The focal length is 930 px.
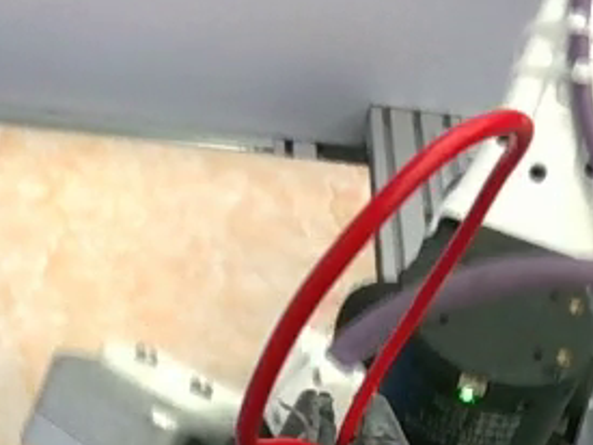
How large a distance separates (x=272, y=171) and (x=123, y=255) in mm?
165

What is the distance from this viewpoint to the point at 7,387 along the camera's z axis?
64.3 centimetres

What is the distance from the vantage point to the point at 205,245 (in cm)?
76.2

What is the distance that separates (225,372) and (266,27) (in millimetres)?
329

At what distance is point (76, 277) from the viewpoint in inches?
28.37

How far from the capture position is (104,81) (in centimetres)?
88.4

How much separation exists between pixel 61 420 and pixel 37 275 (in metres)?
0.53

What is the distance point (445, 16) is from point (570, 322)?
61.7 centimetres

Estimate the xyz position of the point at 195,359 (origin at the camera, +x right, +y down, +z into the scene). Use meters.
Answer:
(-0.073, 0.101, 0.680)

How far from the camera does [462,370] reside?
0.24m

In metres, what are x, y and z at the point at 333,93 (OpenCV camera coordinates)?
(0.036, -0.120, 0.895)

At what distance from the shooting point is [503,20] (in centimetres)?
83.7

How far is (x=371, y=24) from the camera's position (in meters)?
0.84

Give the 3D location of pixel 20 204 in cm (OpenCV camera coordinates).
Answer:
(-22.2, -1.4, 76.7)

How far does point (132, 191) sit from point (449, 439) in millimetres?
578

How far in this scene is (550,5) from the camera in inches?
14.56

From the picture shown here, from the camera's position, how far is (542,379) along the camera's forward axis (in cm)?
23.8
